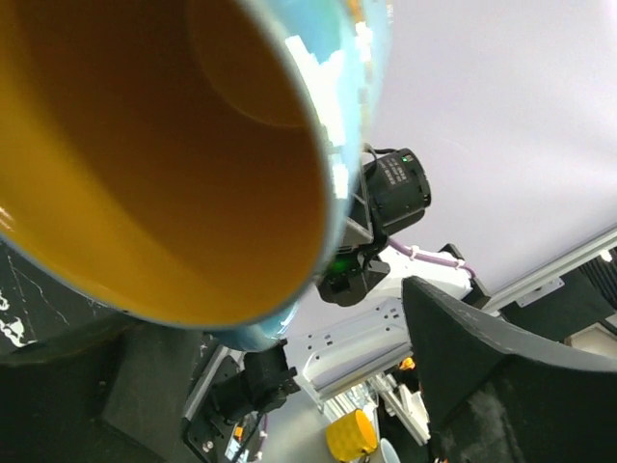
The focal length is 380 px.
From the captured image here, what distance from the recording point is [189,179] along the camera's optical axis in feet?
0.41

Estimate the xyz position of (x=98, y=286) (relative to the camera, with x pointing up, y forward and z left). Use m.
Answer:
(-0.012, 0.086, 0.049)

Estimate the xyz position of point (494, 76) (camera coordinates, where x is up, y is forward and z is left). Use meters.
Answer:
(0.298, 0.701, -0.347)

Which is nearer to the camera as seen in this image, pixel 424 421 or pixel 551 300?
pixel 551 300

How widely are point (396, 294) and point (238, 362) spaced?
0.38m

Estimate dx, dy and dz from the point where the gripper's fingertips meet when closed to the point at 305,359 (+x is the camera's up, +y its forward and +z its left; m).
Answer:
(-0.157, 0.385, 0.005)

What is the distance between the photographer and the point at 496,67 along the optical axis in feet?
2.28

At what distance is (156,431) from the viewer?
4.00 inches

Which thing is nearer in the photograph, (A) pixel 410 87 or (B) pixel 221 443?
(B) pixel 221 443

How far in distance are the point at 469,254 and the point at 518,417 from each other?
31.56 inches

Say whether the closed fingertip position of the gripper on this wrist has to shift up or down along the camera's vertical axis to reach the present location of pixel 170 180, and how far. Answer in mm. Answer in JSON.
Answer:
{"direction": "up", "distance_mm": 37}

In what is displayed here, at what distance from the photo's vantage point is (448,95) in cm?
71.6

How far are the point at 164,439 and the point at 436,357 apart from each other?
83mm

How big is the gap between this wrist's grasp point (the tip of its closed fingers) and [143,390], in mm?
72

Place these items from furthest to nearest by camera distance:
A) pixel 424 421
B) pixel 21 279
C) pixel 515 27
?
pixel 424 421
pixel 515 27
pixel 21 279

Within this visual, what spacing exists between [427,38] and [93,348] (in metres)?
0.77

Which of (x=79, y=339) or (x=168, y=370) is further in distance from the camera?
(x=168, y=370)

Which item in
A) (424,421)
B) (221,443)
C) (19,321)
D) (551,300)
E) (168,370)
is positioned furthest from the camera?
(424,421)

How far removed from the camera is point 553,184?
2.479 feet

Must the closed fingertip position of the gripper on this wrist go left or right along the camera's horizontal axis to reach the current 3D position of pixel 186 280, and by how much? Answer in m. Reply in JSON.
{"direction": "left", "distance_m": 0.030}

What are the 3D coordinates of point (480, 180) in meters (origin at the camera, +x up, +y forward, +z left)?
(0.110, 0.761, -0.347)

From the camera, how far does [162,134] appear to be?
4.96 inches

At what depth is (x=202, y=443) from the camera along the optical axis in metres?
0.52

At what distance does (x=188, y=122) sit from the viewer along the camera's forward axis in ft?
0.44

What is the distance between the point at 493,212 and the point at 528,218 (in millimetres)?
77

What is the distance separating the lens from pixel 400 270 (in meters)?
0.41
